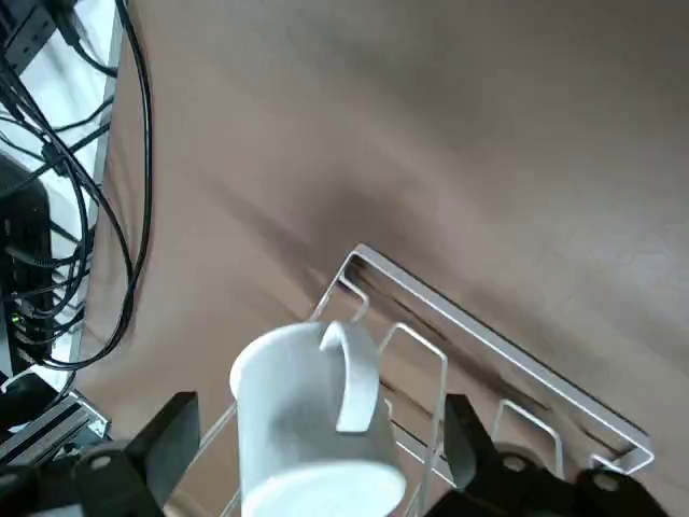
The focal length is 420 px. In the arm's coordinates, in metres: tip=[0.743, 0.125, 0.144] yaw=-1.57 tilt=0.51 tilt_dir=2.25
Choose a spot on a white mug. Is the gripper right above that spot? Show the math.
White mug: at (318, 427)
Going straight down, the gripper lands at: (324, 399)
Error right in the picture ≈ 0.003 m
Error up in the picture ≈ -0.004 m
Picture right, in the arm's axes = (cos(yaw), sin(yaw)) = (cos(-1.57), sin(-1.57)) = (0.001, -1.000)
Picture up, in the arm's axes = (-sin(yaw), cos(yaw)) = (1.000, 0.001)
Move = error right × picture right + error up × picture up = 0.003 × (0.001, -1.000) + (-0.004) × (1.000, 0.001) = (-0.004, -0.003) m
Goal = tip + move = (0.743, 0.125) + (-0.004, -0.003) = (0.739, 0.122) m
Length of the move = √((-0.004)² + (-0.003)²) = 0.005 m
Lined up (within 0.02 m)? 0.005 < 0.02, so yes
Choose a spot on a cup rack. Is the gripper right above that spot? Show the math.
Cup rack: at (507, 349)
Going straight down, the gripper lands at: (324, 399)
Error right in the picture ≈ 0.060 m
Error up in the picture ≈ -0.052 m (measured in the arm's xy plane; from this camera angle, the point appears above the landing spot)
Picture right, in the arm's axes = (cos(yaw), sin(yaw)) = (cos(-1.57), sin(-1.57)) = (0.001, -1.000)
Picture up, in the arm's axes = (-sin(yaw), cos(yaw)) = (1.000, 0.001)
Move = error right × picture right + error up × picture up = 0.060 × (0.001, -1.000) + (-0.052) × (1.000, 0.001) = (-0.052, -0.060) m
Goal = tip + move = (0.743, 0.125) + (-0.052, -0.060) = (0.691, 0.065) m
Length of the move = √((-0.052)² + (-0.060)²) = 0.079 m
Lined up (within 0.02 m)? 0.079 ≥ 0.02, so no
